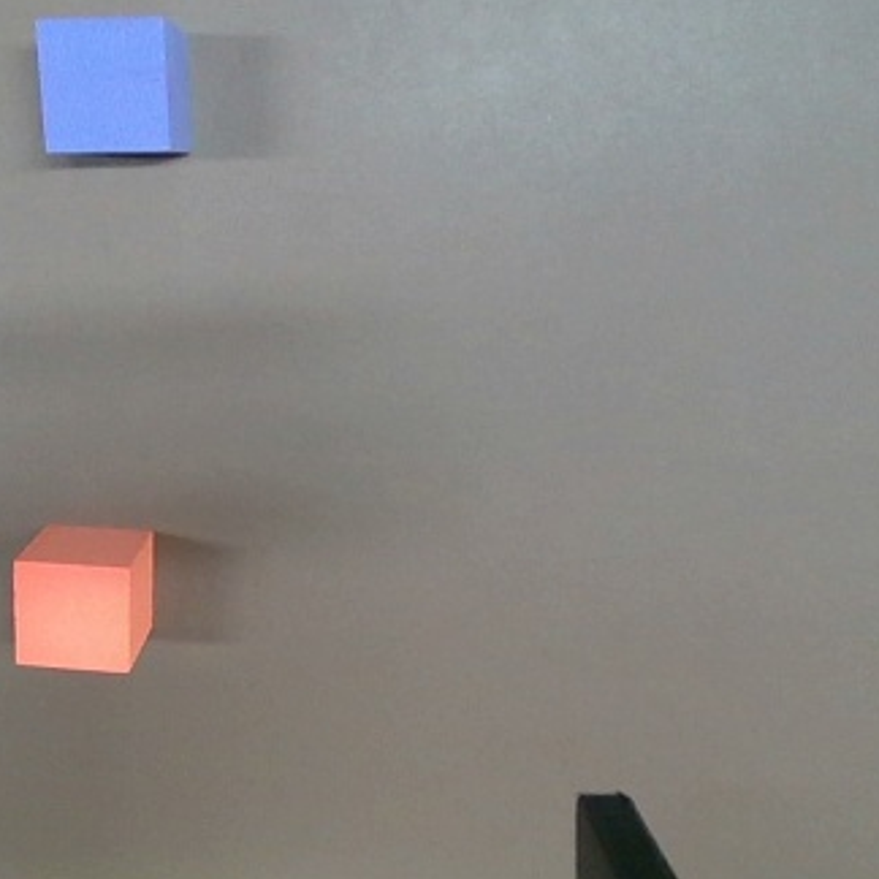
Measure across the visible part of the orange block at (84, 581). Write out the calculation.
Physical span ~ 7.8 cm
Opposite edges: (84, 527), (84, 668)
Span in pixels = 668 - 527 = 141 px
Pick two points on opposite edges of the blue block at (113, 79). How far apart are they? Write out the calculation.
Physical span ~ 6.0 cm
Opposite edges: (113, 17), (113, 153)
Span in pixels = 153 - 17 = 136 px
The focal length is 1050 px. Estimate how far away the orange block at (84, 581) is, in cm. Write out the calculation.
Distance from the camera = focal length * physical span / span in pixels = 1050 * 7.8 / 141 = 58.1 cm
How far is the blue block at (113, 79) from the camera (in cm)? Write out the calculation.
Distance from the camera = focal length * physical span / span in pixels = 1050 * 6.0 / 136 = 46.3 cm
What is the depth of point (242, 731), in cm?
63.3
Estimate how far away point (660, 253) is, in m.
0.55
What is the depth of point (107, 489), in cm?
59.8
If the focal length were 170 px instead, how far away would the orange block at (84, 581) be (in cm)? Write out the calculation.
Distance from the camera = focal length * physical span / span in pixels = 170 * 7.8 / 141 = 9.4 cm
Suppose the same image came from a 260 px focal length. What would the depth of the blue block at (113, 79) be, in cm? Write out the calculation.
Distance from the camera = focal length * physical span / span in pixels = 260 * 6.0 / 136 = 11.5 cm
